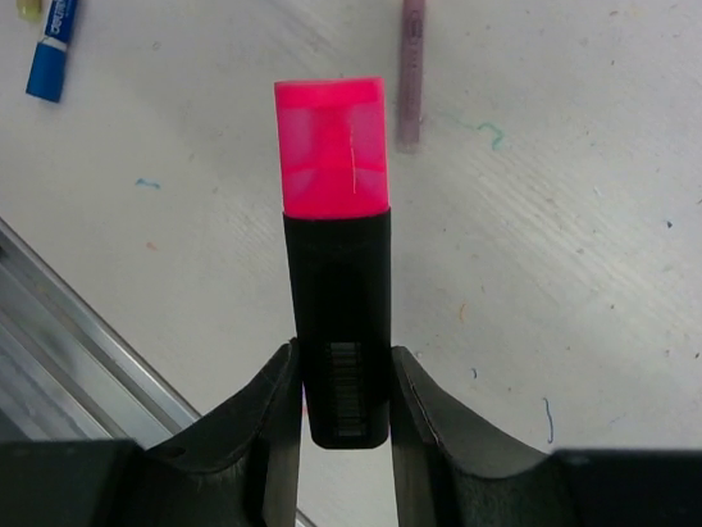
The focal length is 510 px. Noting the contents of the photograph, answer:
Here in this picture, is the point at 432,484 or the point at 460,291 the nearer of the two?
the point at 432,484

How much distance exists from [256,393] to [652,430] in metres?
0.236

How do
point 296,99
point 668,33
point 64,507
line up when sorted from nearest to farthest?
point 64,507, point 296,99, point 668,33

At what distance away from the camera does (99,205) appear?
30.2 centimetres

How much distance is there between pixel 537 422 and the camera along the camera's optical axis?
26.2cm

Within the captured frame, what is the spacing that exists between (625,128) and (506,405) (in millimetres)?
153

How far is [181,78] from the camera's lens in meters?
0.288

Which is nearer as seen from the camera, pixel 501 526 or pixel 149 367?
pixel 501 526

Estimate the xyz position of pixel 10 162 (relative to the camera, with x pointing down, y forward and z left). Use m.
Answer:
(-0.063, 0.311, 0.213)

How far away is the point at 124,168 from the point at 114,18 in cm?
8.8

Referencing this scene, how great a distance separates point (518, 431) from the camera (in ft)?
0.865

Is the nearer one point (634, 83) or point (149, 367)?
point (634, 83)

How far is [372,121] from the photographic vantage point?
115 mm

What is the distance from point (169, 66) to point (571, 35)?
21.9 centimetres

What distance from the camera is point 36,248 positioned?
31.1 centimetres

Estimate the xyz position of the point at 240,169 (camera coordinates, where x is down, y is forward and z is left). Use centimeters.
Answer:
(-5.3, 28.4, 6.3)

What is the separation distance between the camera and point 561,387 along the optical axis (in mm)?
259

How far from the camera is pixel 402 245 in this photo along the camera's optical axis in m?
0.270

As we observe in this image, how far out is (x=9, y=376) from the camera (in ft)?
1.030

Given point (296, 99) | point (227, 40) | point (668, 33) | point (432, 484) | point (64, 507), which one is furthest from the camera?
point (227, 40)

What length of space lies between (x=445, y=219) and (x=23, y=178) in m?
0.259

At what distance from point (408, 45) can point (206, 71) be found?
0.376ft

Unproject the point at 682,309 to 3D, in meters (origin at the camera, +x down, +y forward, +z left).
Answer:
(0.023, 0.247, -0.164)
